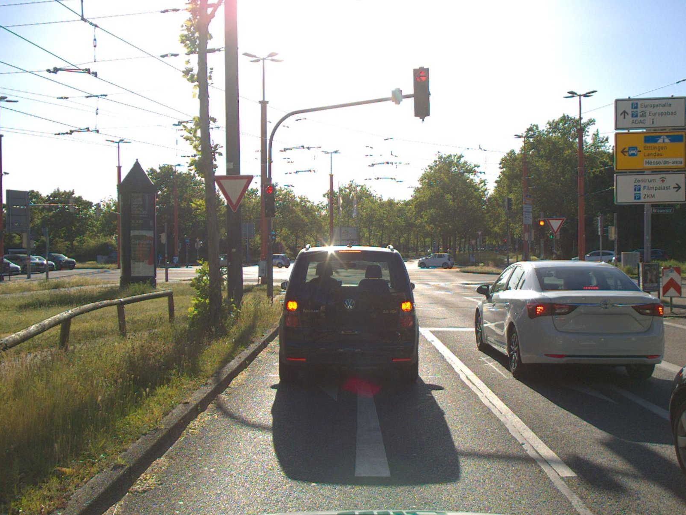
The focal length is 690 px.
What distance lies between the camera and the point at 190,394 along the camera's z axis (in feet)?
23.0

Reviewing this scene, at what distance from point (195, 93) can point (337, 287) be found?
4.84 metres

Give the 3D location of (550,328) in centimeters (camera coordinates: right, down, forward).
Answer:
(246, 80, 816)

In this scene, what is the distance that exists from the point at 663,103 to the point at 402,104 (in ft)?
33.3

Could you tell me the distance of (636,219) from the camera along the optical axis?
68.5 metres

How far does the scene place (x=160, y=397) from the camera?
22.1 ft

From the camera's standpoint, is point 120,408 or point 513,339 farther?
point 513,339

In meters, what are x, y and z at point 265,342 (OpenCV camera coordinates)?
(-1.27, 1.33, 11.37)

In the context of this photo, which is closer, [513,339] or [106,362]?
[106,362]

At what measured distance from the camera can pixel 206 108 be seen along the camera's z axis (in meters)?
12.2

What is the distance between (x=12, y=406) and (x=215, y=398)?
2586mm

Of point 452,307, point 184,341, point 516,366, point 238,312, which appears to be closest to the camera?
point 516,366

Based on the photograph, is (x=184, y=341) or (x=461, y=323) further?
(x=461, y=323)

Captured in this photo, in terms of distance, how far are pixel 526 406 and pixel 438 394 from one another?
1089 millimetres

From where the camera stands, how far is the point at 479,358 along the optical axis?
34.4ft

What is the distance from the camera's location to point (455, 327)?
49.4ft

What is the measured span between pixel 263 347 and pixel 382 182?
28499 millimetres

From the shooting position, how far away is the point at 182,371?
8116 mm

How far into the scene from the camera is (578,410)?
7.01 m

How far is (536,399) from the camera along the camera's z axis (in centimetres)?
749

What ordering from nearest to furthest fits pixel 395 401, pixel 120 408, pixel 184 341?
pixel 120 408 → pixel 395 401 → pixel 184 341

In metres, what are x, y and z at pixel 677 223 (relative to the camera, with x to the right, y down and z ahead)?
(32.12, -3.10, 65.90)

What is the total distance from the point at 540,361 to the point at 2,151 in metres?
51.0
